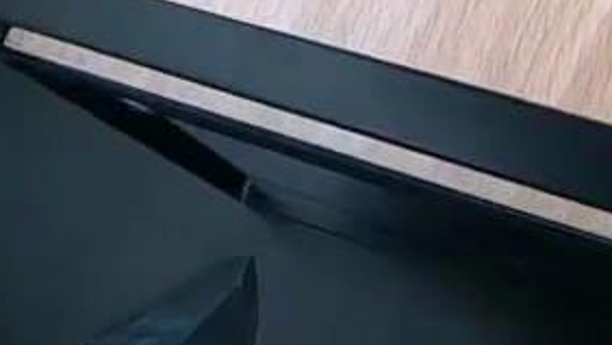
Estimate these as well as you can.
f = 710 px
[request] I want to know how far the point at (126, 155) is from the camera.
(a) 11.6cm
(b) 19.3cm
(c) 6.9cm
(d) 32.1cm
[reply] d
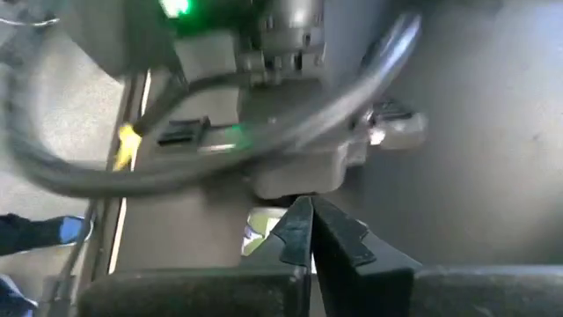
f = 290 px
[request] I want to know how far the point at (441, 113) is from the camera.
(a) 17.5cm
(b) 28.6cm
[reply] b
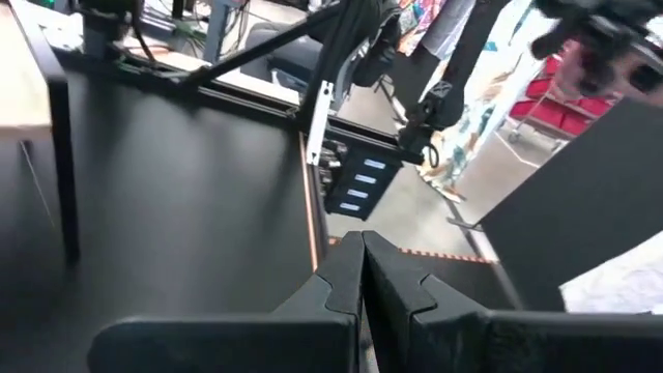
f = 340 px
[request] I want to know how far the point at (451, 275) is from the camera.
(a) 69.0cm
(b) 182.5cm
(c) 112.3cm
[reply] b
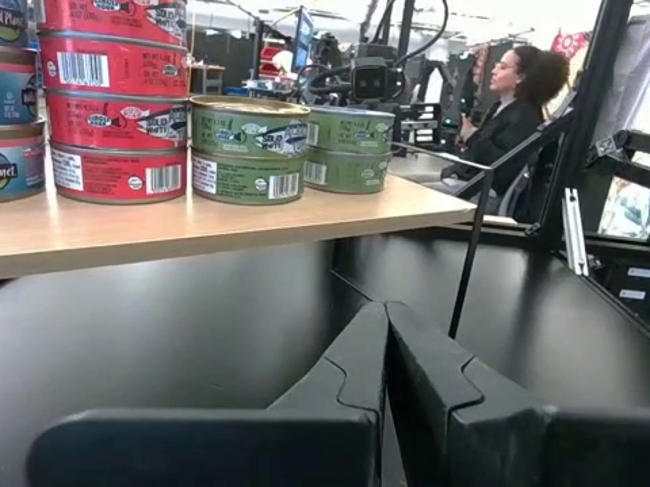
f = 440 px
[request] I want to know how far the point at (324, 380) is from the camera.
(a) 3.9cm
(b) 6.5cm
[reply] b
